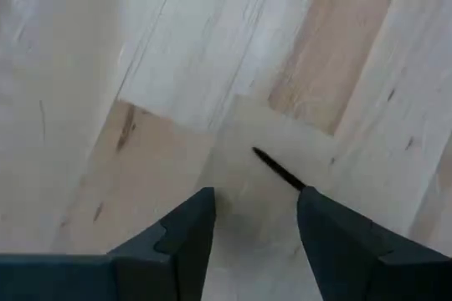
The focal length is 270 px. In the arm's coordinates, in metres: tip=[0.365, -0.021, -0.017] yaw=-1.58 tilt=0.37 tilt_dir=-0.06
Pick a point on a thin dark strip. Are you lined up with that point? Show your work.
Thin dark strip: pixel (277, 170)
Where the gripper would land: (254, 200)
Error right in the picture ≈ 0.008 m
Error up in the picture ≈ 0.012 m
Picture right, in the arm's axes = (cos(yaw), sin(yaw)) = (cos(-1.58), sin(-1.58)) = (-0.009, -1.000)
Picture up, in the arm's axes = (-sin(yaw), cos(yaw)) = (1.000, -0.009)
Move = error right × picture right + error up × picture up = 0.008 × (-0.009, -1.000) + 0.012 × (1.000, -0.009) = (0.012, -0.008) m
Goal = tip + move = (0.365, -0.021) + (0.012, -0.008) = (0.377, -0.029) m
Distance to move = √(0.012² + (-0.008)²) = 0.014 m
Lined up (within 0.02 m)? 0.014 < 0.02, so yes
